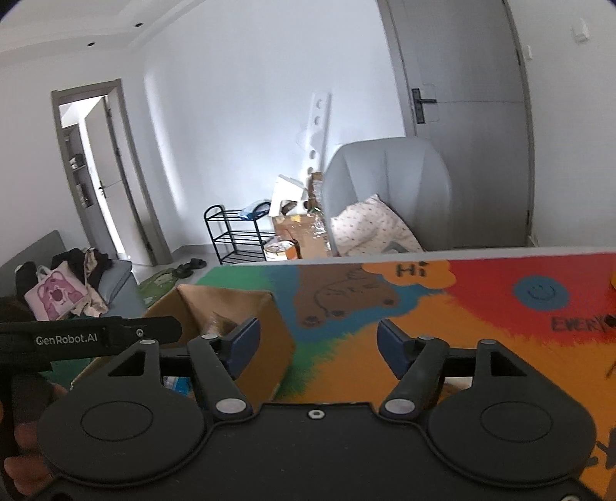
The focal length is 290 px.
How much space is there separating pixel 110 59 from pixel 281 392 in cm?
329.7

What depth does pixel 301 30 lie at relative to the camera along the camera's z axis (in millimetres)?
1563

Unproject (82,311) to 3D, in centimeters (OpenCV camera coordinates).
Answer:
(-134.6, 33.5, 121.5)

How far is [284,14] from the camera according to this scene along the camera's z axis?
5.006 ft

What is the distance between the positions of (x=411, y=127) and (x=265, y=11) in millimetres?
1399

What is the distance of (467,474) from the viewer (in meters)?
0.033

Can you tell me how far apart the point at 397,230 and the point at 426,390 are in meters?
0.955

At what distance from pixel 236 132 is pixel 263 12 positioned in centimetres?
102.6

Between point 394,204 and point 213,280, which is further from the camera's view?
point 394,204

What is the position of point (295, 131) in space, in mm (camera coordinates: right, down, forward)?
(-156, -880, 1946)

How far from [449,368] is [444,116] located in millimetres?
1904

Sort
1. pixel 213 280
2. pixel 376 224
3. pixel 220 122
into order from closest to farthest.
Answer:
pixel 213 280 < pixel 376 224 < pixel 220 122

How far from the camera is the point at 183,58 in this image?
1.907 metres

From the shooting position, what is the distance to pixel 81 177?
282.7cm

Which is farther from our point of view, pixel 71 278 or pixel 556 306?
pixel 71 278

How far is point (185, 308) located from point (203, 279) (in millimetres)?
251

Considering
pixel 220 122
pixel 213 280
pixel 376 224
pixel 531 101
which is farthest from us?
pixel 220 122

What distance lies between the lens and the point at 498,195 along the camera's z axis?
1.656 meters

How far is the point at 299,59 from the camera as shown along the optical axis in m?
1.680

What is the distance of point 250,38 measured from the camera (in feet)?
5.528

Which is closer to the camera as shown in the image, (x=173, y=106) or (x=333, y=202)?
(x=333, y=202)

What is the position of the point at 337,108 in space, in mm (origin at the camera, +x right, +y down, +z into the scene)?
(138, -980, 1776)

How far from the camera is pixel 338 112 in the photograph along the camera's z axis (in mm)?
1786
